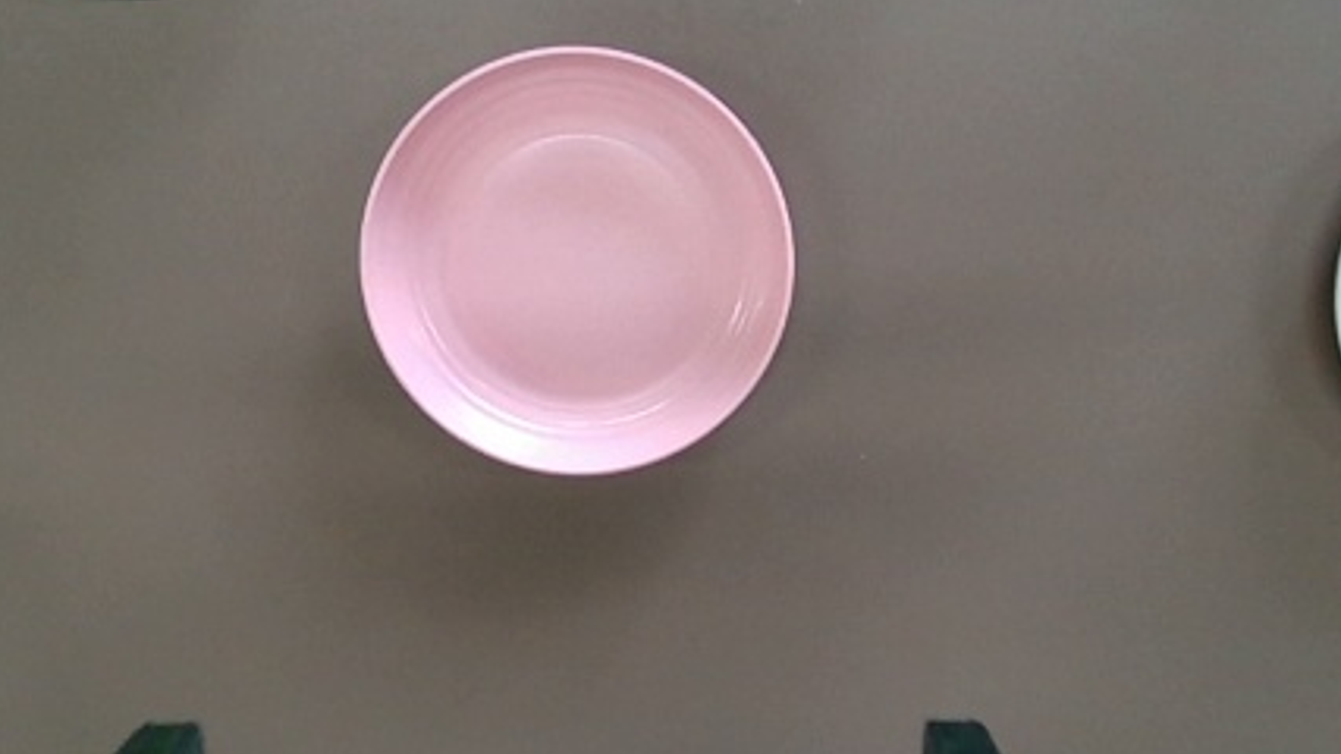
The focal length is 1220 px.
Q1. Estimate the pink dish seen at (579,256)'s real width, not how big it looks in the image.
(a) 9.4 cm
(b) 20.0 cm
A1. b

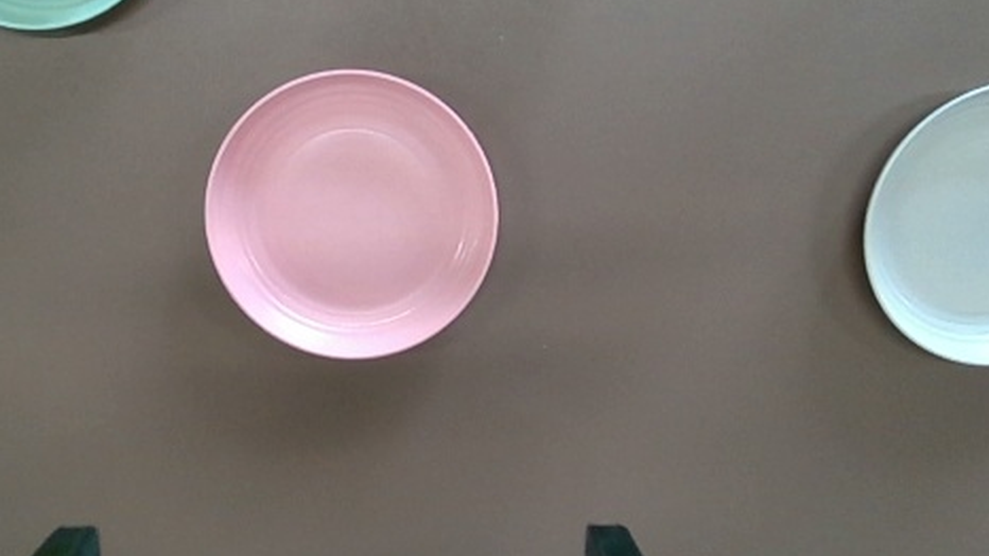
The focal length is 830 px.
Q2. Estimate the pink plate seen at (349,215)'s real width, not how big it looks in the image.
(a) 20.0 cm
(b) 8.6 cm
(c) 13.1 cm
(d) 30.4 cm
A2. a

